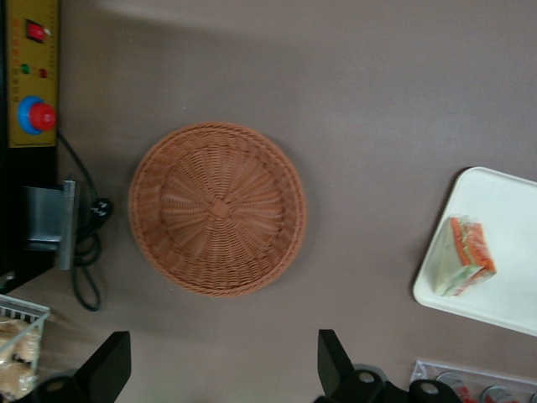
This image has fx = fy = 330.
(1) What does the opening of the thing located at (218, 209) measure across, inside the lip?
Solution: Approximately 27.4 centimetres
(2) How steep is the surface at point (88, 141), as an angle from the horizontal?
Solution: Approximately 0 degrees
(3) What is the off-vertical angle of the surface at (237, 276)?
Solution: Approximately 39 degrees
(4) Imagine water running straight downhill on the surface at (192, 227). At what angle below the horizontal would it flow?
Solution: Approximately 2 degrees
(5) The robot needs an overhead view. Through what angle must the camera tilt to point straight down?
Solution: Approximately 12 degrees
